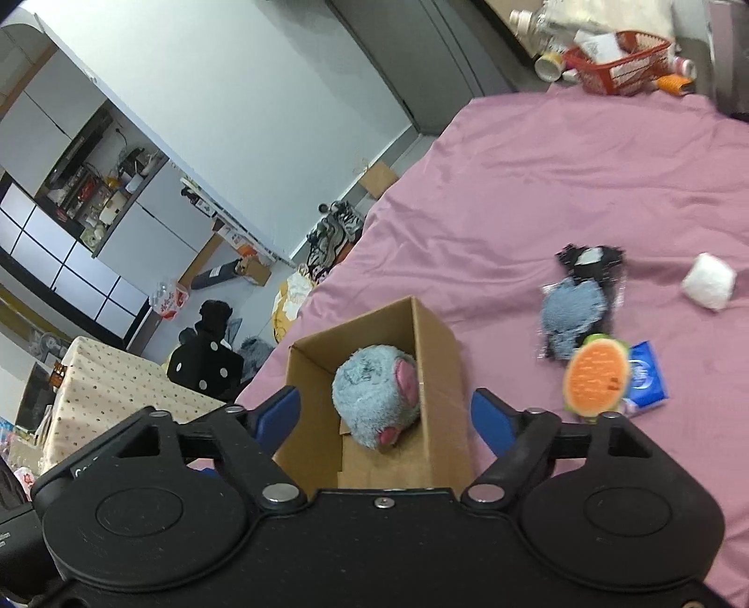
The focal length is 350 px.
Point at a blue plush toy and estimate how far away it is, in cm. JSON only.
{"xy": [375, 398], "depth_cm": 29.0}
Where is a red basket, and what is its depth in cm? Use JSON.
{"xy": [619, 66], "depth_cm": 36.3}
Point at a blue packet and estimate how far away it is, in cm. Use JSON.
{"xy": [646, 379], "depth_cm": 20.4}
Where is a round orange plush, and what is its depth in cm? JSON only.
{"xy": [597, 377], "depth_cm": 20.5}
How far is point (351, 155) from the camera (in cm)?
143.8
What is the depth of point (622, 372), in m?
0.20
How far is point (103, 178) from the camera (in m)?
1.85
